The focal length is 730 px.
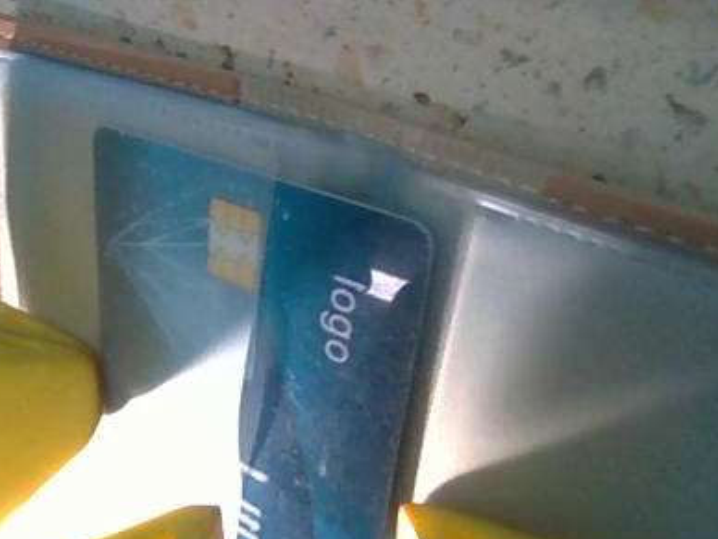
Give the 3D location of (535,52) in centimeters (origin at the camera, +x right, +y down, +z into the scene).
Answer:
(1.8, -2.3, 7.7)

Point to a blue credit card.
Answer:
(334, 378)

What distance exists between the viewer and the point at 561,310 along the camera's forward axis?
8.1 cm

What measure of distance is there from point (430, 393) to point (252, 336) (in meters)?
0.028

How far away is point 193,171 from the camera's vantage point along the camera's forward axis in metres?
0.103

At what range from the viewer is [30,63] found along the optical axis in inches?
4.66

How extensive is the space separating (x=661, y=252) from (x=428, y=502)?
0.045 meters

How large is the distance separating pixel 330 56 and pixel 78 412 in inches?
2.71

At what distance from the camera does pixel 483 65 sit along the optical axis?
8.0 centimetres

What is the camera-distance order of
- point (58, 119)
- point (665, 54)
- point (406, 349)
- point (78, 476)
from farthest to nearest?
point (78, 476) > point (58, 119) > point (406, 349) > point (665, 54)

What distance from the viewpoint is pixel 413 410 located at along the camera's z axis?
0.094m

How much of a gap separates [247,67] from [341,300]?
0.034 metres

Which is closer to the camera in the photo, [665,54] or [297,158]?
[665,54]

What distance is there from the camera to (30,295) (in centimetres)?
13.6

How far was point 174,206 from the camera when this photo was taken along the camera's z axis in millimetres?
107

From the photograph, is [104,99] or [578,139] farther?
[104,99]

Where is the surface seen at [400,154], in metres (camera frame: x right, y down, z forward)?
(0.005, -0.014, 0.087)

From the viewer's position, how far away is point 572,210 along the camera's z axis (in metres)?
0.079
